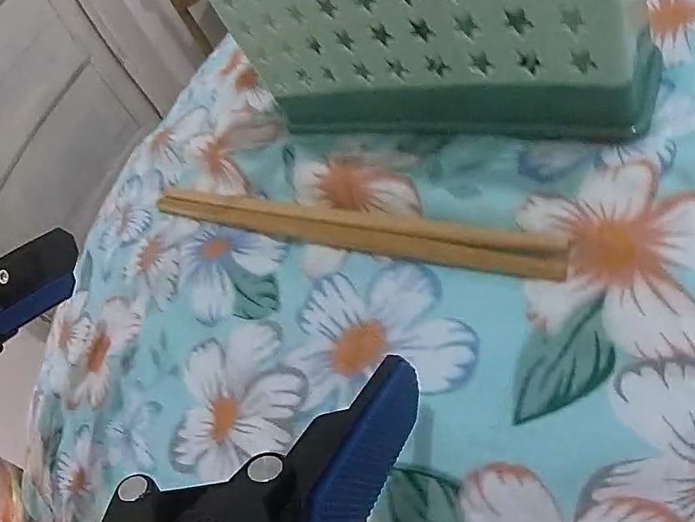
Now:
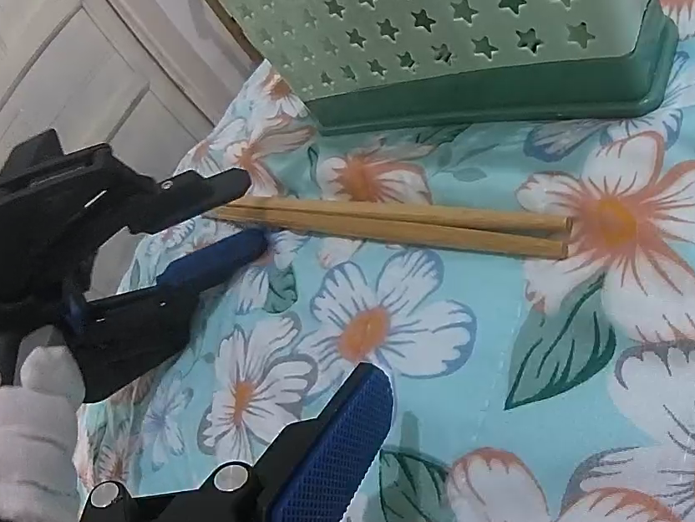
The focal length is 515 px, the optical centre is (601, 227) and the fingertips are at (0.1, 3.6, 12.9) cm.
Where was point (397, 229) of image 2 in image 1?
[386, 241]
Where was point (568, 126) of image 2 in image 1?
[558, 147]
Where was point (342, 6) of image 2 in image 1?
[335, 6]
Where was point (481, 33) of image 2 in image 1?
[480, 49]
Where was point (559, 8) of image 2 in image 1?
[565, 35]
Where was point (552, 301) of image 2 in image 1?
[554, 321]
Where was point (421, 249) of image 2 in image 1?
[413, 264]
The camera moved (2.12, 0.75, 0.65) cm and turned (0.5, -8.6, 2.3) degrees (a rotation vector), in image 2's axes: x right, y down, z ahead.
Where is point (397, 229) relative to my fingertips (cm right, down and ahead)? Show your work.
Same point in image 1: (386, 241)
Lens distortion: small
Corrected for the turn = (386, 241) rotated by (-0.5, 8.6, -2.3) degrees = (473, 251)
Shift in x = 473 − 397 = 76 px
Pixels from centre = 473 − 601 = -128 px
Depth = (focal length × move right − pixels from centre × move ahead) / shift = (515 × 2.12 − (-128) × 0.65) / 76 = (1091.8 − (-83.2)) / 76 = 1175 / 76 = 15.5 cm
Right of the camera ≈ -6.5 cm
Down from the camera ≈ 0.1 cm
Offset = (right, down, depth) − fingertips = (-6.5, 0.1, 15.5) − (0.1, 3.6, 12.9) = (-6.6, -3.5, 2.6) cm
Between the fingers? no
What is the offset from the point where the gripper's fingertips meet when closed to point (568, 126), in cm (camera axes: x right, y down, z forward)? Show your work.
Same point in image 1: (558, 147)
Lens distortion: small
Corrected for the turn = (558, 147) rotated by (-0.5, 8.6, -2.3) degrees = (632, 152)
Shift in x = 632 − 568 = 64 px
Pixels from centre = 632 − 601 = 31 px
Depth = (focal length × move right − pixels from centre × move ahead) / shift = (515 × 2.12 − 31 × 0.65) / 64 = (1091.8 − 20.15) / 64 = 1071.65 / 64 = 16.7 cm
Right of the camera = (x − centre x) × depth / focal length = (568 − 601) × 16.7 / 515 = -1.1 cm
Down from the camera = (y − centre y) × depth / focal length = (126 − 227) × 16.7 / 515 = -3.3 cm
Offset = (right, down, depth) − fingertips = (-1.1, -3.3, 16.7) − (0.1, 3.6, 12.9) = (-1.2, -6.9, 3.8) cm
Between the fingers? no
